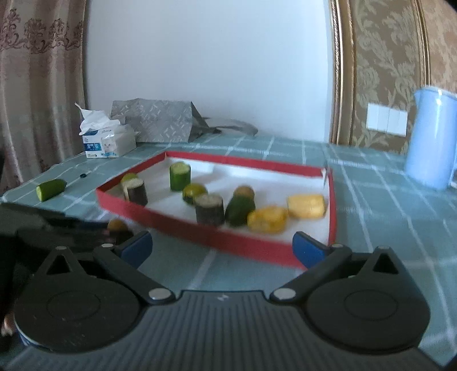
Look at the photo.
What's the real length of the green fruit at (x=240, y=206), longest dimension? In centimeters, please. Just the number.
4
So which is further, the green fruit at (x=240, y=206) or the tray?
tray
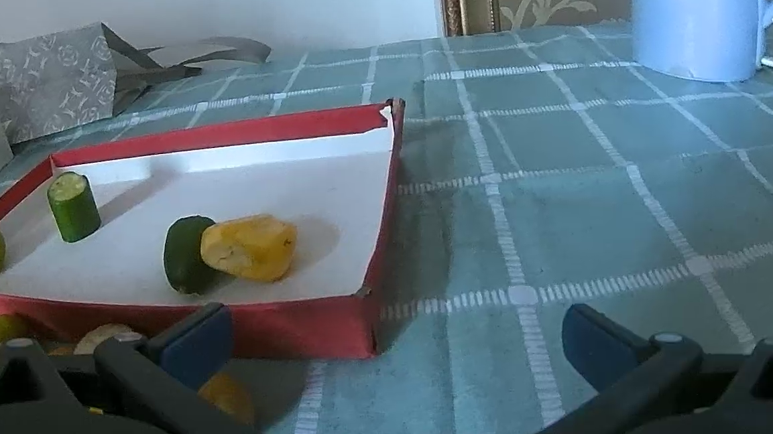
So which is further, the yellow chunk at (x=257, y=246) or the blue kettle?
blue kettle
